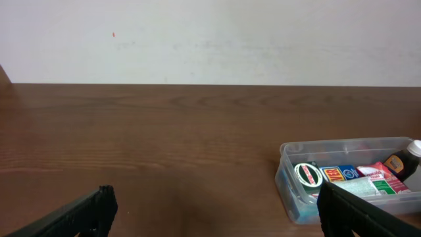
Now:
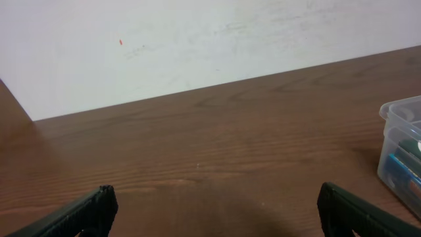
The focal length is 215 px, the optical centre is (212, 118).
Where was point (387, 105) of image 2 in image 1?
[284, 145]
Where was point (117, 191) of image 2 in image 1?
[107, 166]
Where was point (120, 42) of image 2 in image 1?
[113, 34]
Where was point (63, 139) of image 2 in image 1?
[51, 110]
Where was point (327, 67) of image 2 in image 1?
[275, 89]
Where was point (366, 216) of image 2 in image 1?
on the gripper
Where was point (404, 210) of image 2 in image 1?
[280, 200]
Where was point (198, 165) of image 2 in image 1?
[168, 155]
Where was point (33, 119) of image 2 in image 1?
[12, 81]
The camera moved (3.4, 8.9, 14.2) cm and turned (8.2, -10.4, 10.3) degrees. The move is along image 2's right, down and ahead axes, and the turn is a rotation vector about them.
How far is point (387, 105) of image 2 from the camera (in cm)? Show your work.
In image 1: (284, 145)
Lens distortion: small
With the camera's turn undone = (284, 145) rotated by (-8.2, 10.4, -10.3) degrees = (340, 162)
Parallax in y = 162 - 105 = 57 px
Pixels from centre = 162 - 118 = 44 px
Depth = (focal length * move down - pixels from centre * move ahead) / parallax = (215 * 8.9 - 44 * 14.2) / 57 = (1913.5 - 624.8) / 57 = 1288.7 / 57 = 22.6 cm
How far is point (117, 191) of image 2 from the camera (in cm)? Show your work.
In image 1: (107, 166)
Lens distortion: small
With the camera's turn undone = (107, 166) rotated by (-8.2, 10.4, -10.3) degrees = (161, 210)
Parallax in x = 161 - 117 = 44 px
Pixels from centre = 161 - 212 = -51 px
Depth = (focal length * move right - pixels from centre * move ahead) / parallax = (215 * 3.4 - (-51) * 14.2) / 44 = (731 - (-724.2)) / 44 = 1455.2 / 44 = 33.1 cm
